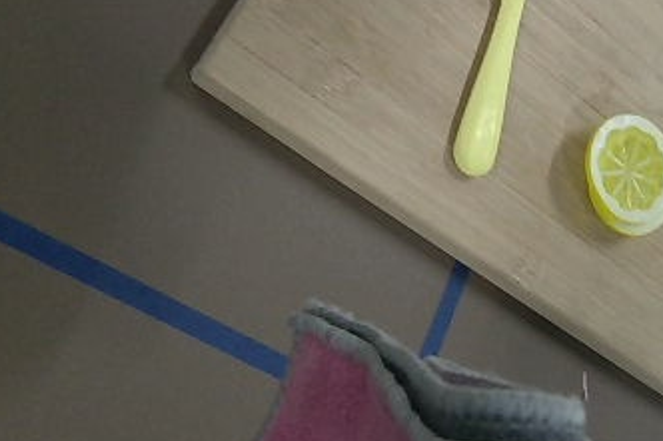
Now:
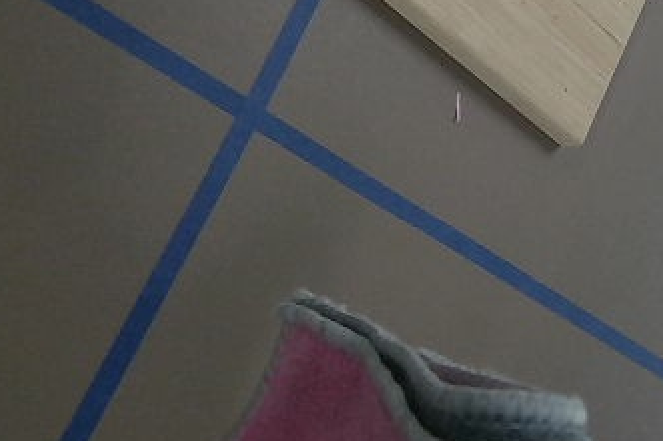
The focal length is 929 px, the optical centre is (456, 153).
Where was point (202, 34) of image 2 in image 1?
hidden
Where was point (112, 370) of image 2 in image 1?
out of view
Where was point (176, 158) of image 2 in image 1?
out of view
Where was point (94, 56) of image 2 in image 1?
[269, 396]
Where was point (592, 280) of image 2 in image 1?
out of view
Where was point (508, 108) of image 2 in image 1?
[630, 380]
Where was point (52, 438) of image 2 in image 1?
out of view
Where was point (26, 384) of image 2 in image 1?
out of view
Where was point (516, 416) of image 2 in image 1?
on the gripper
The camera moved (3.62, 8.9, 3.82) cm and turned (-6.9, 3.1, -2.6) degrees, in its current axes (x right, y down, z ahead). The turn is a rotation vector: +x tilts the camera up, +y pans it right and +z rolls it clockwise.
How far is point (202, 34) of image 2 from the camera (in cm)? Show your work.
Match in image 1: hidden, so can't triangulate
Depth ≈ 38.7 cm
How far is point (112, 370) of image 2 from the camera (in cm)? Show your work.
Match in image 1: out of view, so can't triangulate
Depth ≈ 36.4 cm
